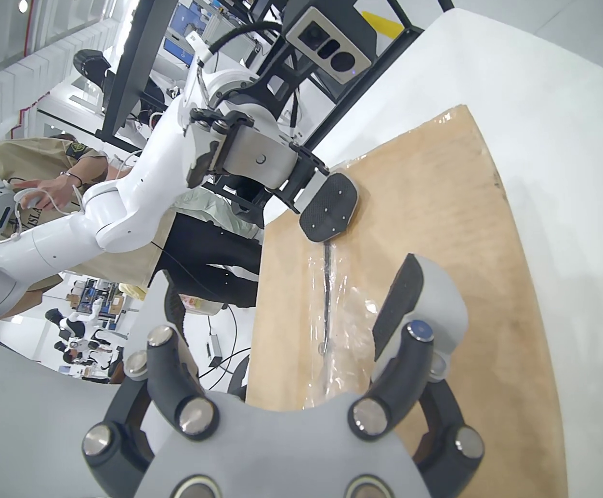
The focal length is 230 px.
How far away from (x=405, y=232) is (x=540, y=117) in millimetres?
256

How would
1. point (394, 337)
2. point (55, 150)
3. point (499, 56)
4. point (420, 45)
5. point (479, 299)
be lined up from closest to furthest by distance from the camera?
point (394, 337) → point (479, 299) → point (499, 56) → point (420, 45) → point (55, 150)

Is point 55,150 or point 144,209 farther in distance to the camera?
point 55,150

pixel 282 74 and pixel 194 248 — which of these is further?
pixel 194 248

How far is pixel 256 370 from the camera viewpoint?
241 mm

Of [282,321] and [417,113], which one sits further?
[417,113]

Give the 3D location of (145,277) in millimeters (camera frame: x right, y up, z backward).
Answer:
(-498, -94, -741)

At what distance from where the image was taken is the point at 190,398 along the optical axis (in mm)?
64

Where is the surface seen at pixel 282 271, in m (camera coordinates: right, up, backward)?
(-0.020, -0.026, -0.255)

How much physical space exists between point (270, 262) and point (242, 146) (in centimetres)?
13.9

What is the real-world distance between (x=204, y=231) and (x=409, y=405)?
899 mm

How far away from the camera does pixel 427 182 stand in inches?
6.19

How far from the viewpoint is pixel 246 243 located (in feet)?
3.299

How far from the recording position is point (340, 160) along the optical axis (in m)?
0.498

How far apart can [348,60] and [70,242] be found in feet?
1.674

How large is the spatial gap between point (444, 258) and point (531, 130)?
25.2 centimetres

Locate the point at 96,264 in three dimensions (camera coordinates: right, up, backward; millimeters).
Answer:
(-602, -48, -665)

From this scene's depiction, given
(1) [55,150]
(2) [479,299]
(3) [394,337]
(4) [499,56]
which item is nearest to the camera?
(3) [394,337]

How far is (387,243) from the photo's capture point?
169 millimetres

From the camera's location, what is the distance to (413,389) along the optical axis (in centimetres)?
6.2

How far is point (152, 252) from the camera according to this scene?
0.735m

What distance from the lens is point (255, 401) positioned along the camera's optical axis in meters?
0.230

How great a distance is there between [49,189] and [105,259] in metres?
0.234
